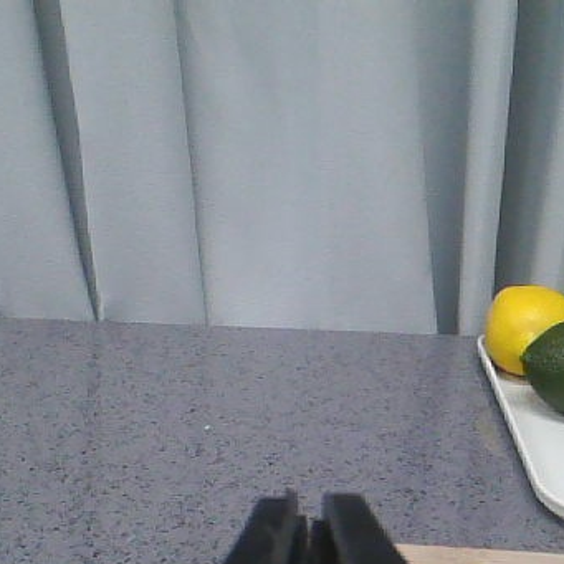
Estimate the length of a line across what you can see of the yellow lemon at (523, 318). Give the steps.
True span ≈ 6.3 cm
Edges: (491, 356), (550, 288)
Apparent span = √((550 - 491)² + (356 - 288)²) = 90 px
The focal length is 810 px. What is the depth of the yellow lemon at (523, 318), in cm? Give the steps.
Depth = focal length × true span / apparent span = 810 × 6.3 / 90 = 56.7 cm
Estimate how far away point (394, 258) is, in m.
0.65
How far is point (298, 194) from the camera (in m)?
0.63
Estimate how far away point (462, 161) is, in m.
0.63
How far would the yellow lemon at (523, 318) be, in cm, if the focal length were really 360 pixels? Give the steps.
Depth = focal length × true span / apparent span = 360 × 6.3 / 90 = 25.2 cm
